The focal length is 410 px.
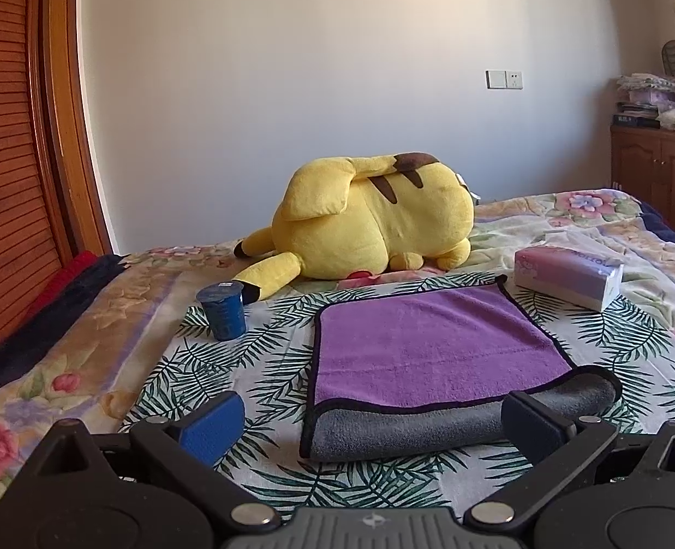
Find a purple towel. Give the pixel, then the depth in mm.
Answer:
(437, 343), 462 mm

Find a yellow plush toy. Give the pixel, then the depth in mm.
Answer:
(372, 217), 727 mm

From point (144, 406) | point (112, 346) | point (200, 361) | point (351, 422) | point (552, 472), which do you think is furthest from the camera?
point (112, 346)

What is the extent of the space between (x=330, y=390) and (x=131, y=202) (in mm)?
1742

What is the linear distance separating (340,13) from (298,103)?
439mm

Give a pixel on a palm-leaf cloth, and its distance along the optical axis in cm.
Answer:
(274,370), 46.3 cm

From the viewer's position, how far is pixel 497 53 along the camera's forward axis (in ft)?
4.909

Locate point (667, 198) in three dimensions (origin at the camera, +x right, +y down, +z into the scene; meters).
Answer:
(1.345, -0.347, 1.246)

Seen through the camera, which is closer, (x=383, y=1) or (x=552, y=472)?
(x=552, y=472)

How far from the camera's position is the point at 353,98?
1599 millimetres

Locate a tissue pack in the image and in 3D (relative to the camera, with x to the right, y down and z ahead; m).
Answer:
[568, 277], at (0.320, 0.001, 0.500)

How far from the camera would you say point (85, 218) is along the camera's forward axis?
157.0 cm

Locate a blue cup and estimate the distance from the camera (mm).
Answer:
(222, 313), 529 mm

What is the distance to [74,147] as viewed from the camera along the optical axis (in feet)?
4.874

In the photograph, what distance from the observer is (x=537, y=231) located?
0.855m

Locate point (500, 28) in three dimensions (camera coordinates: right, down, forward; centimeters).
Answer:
(68.2, -110.5, 145.0)

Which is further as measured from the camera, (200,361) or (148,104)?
(148,104)

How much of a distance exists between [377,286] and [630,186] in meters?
1.607

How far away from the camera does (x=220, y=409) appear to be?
0.397 feet

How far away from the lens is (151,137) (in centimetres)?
164.8

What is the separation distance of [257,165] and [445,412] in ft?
5.121

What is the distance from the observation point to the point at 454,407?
0.344 metres
